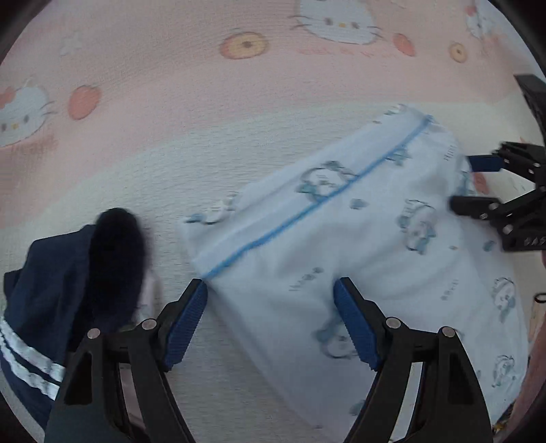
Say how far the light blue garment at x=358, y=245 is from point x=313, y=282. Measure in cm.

about 3.7cm

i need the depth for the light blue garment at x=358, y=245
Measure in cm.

about 12.4cm

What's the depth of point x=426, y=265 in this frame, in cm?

about 11.8cm

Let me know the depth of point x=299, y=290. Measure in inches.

about 4.5in

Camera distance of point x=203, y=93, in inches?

about 7.0in

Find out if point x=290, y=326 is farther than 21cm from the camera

no

